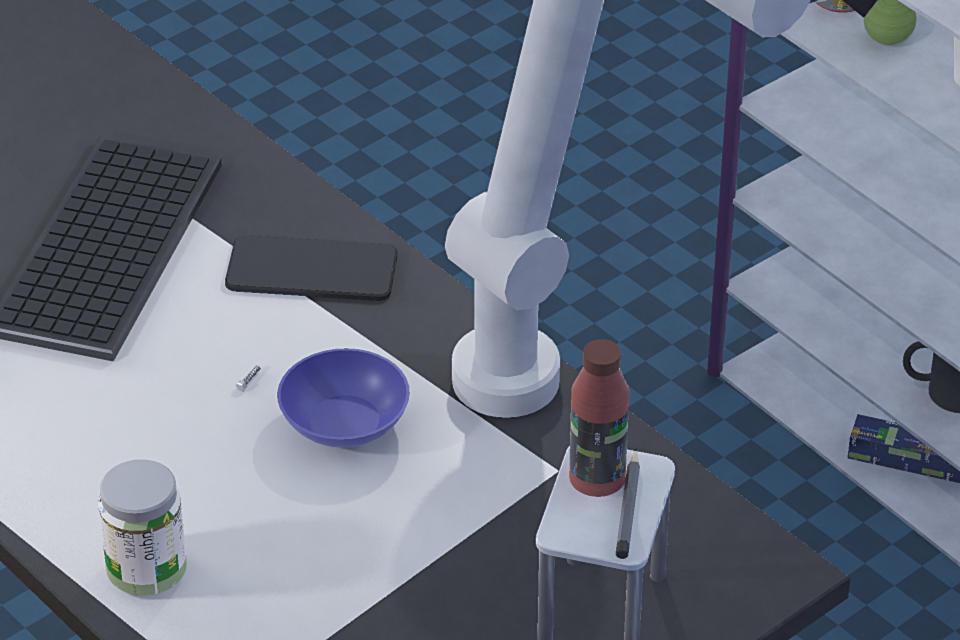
Q: Estimate the camera's range to the phone seen at (311, 268).
a: 4.95 m b: 2.88 m c: 8.52 m
A: b: 2.88 m
Q: Work out which of the bottle seen at (599, 422) and the surface at (341, 76) is closer to the camera.
a: the surface at (341, 76) b: the bottle seen at (599, 422)
A: b: the bottle seen at (599, 422)
Q: Quick one: depth of the bowl seen at (343, 396)?
a: 4.14 m b: 2.76 m
A: b: 2.76 m
